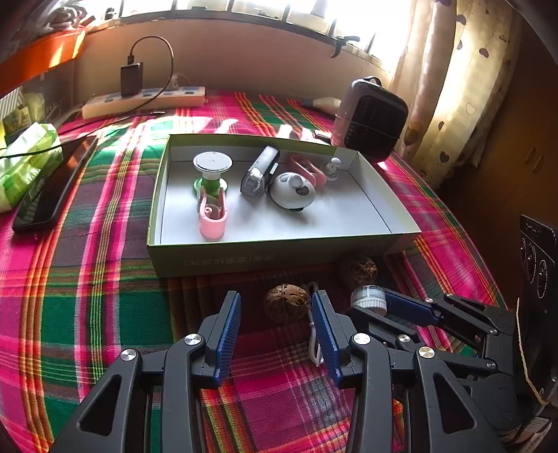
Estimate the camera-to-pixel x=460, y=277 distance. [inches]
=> 8.9 in
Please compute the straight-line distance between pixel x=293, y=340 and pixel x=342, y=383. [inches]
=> 2.9 in
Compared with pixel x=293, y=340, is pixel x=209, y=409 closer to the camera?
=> yep
